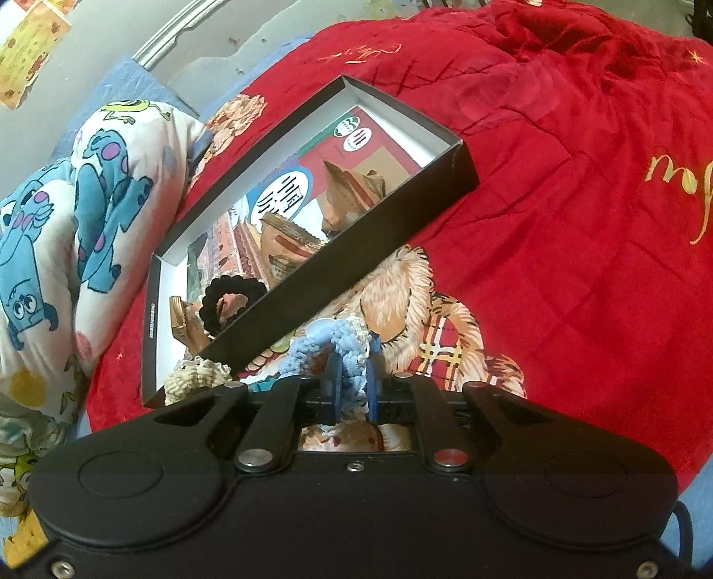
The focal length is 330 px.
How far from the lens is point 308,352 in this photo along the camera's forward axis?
0.500 ft

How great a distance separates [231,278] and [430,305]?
0.163m

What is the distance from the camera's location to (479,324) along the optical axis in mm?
156

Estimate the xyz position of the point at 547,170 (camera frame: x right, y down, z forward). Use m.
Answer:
(0.115, -0.066, 0.168)

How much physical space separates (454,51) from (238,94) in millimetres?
620

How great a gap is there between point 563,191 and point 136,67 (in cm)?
129.9

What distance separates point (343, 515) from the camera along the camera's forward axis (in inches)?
1.67

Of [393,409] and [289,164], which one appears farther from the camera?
[289,164]

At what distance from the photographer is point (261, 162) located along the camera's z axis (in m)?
0.348

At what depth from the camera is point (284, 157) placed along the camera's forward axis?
13.63 inches

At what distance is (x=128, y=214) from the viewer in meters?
0.414

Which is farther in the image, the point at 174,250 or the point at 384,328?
the point at 174,250

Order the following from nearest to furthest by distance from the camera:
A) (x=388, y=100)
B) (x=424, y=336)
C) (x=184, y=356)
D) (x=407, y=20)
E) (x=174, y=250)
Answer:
1. (x=424, y=336)
2. (x=388, y=100)
3. (x=184, y=356)
4. (x=174, y=250)
5. (x=407, y=20)

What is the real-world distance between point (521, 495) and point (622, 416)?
0.297ft

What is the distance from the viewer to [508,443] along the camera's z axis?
57 millimetres

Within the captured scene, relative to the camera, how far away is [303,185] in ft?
0.993

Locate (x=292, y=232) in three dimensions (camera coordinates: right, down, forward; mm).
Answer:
(-42, -32, 219)

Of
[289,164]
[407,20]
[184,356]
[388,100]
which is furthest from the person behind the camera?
[407,20]

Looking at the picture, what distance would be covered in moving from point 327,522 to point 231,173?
37.3 cm

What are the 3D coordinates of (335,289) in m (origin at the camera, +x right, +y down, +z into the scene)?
(-0.012, 0.006, 0.214)

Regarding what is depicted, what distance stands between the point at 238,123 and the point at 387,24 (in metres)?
0.341

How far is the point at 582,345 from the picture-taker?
0.379ft

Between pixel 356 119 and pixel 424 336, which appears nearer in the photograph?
pixel 424 336
